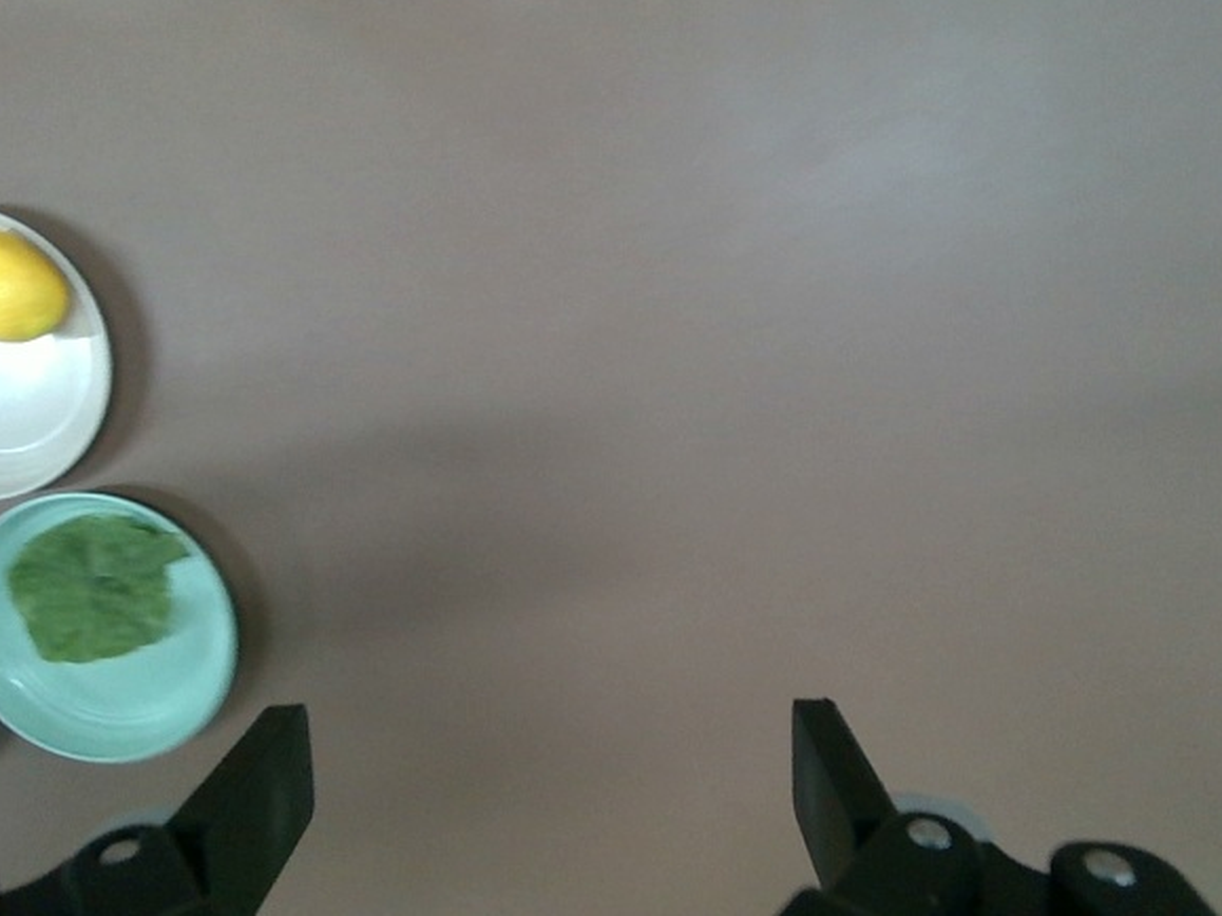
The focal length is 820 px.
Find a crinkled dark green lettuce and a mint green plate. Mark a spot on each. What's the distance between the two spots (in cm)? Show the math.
Crinkled dark green lettuce: pixel (93, 583), depth ≈ 55.8 cm
Mint green plate: pixel (148, 691), depth ≈ 57.7 cm
Difference in the image plane ≈ 8.5 cm
Depth difference = 57.7 - 55.8 = 1.9 cm
Distance = √(difference in the image plane² + depth difference²) = √(8.5² + 1.9²) = 8.7 cm
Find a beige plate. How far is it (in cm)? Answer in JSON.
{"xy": [1, 421], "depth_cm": 55.4}
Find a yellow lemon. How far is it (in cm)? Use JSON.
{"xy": [1, 283], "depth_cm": 49.5}
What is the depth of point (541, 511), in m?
0.562
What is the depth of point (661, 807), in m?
0.592
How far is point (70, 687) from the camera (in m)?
0.577
